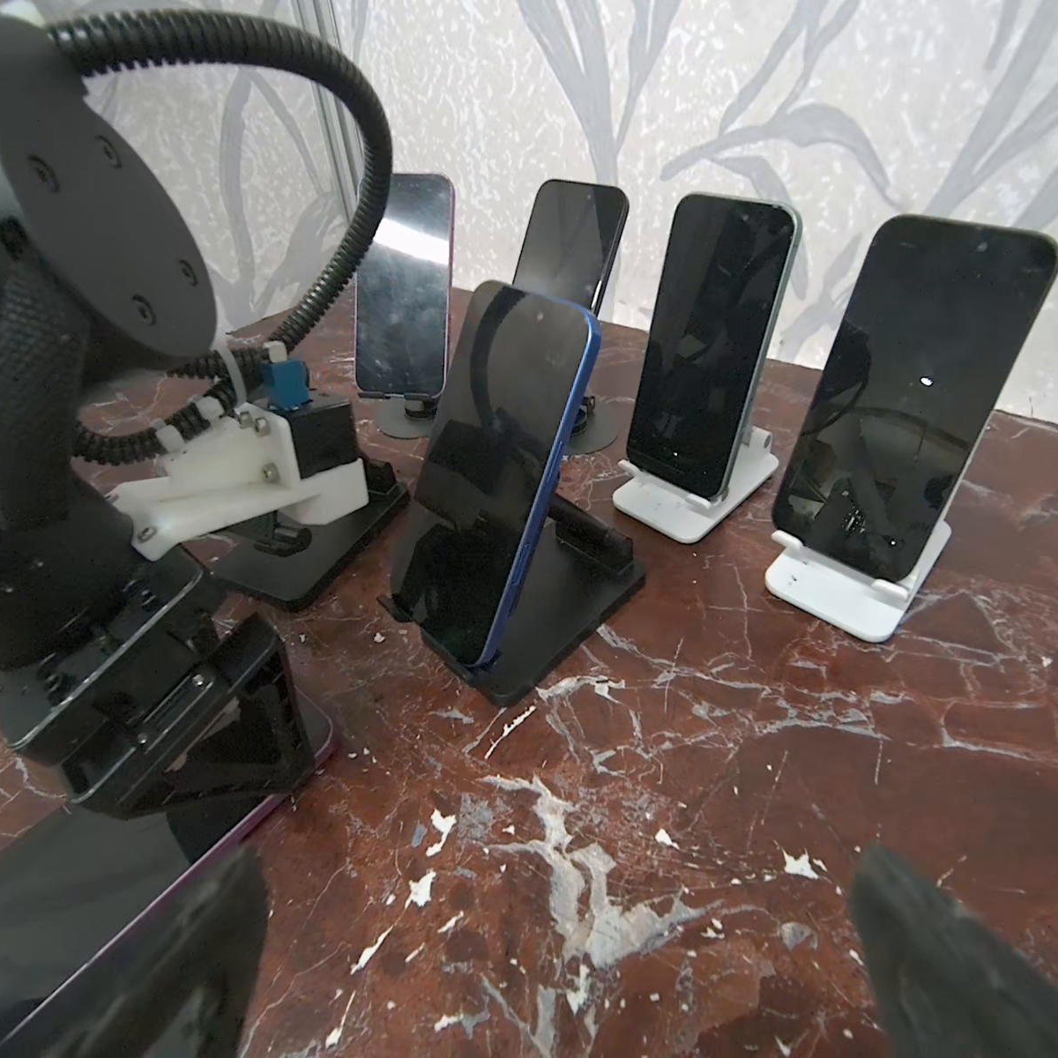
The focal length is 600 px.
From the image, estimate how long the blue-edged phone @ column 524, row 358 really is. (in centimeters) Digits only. 14.6
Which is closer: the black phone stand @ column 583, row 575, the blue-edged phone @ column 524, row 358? blue-edged phone
